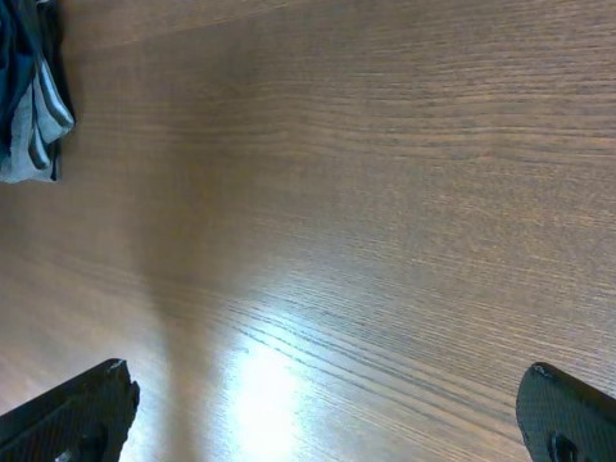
Looking through the camera, the surface at (270, 107) is about 33 centimetres away.
The surface at (294, 286) and the surface at (164, 62) are 25 centimetres apart.
Between the surface at (281, 247) and the surface at (429, 342), the lens is nearest to the surface at (429, 342).
Of the surface at (145, 336) and the surface at (164, 62), the one farther from the camera is the surface at (145, 336).
Compared with the surface at (294, 286), the surface at (141, 249) is farther from the lens by 13 centimetres.
The vector from the surface at (141, 249) to the surface at (145, 336) has a length of 10 centimetres.
